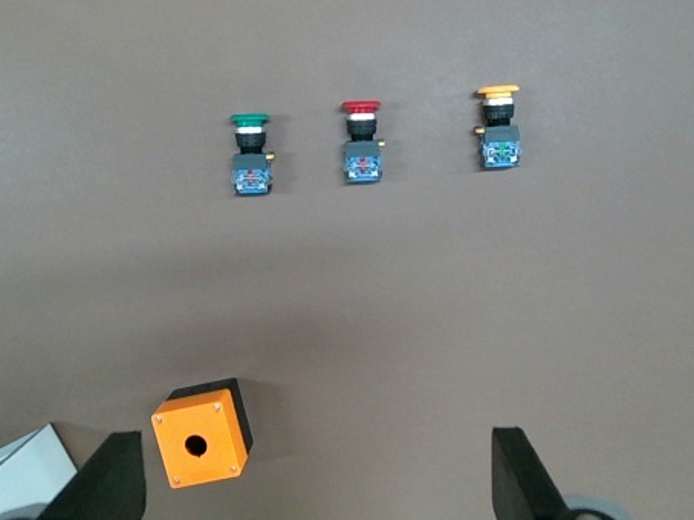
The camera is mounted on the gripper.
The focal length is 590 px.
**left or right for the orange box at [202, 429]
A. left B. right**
A

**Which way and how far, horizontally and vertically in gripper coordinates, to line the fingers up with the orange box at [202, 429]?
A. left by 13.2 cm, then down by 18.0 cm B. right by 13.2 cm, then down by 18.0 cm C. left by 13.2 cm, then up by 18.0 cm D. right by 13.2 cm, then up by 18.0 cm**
A

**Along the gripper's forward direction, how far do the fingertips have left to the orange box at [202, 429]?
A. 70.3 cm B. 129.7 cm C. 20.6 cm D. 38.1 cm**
D

